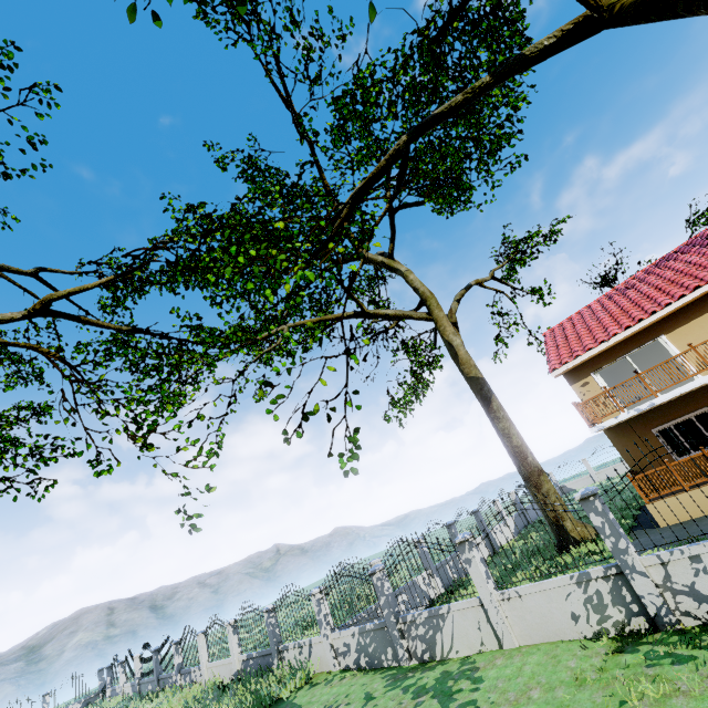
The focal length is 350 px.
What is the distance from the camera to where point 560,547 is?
14273 mm

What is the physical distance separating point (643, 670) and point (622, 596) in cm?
174

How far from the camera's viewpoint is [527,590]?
7863 millimetres

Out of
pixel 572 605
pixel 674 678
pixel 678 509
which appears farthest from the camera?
pixel 678 509

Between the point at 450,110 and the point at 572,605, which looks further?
the point at 572,605

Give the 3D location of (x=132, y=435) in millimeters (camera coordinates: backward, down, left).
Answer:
(-10344, 2376, 6481)

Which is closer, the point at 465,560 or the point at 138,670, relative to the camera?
the point at 465,560

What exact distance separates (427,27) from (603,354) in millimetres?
14200

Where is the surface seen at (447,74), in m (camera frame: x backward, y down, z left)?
(-10.32, -8.14, -2.73)

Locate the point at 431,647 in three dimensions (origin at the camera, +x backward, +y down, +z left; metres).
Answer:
(-9.25, 7.67, -2.04)

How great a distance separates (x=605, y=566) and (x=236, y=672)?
15.6 m

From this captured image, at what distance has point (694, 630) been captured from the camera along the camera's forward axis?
18.9ft

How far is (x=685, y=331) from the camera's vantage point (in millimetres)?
14062

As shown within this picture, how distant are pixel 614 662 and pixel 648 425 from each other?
1199 cm

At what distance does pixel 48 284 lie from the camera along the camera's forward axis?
16484 millimetres

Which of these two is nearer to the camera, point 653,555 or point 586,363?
point 653,555

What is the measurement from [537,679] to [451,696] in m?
1.72

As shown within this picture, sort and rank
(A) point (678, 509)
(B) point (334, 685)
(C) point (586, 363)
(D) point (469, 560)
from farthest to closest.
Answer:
(C) point (586, 363) → (A) point (678, 509) → (B) point (334, 685) → (D) point (469, 560)

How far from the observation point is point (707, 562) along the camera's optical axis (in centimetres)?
605

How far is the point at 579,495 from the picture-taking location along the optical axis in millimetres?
7270

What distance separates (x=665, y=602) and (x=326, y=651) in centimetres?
986

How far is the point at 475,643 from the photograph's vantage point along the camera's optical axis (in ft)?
28.0

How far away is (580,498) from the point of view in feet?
23.8
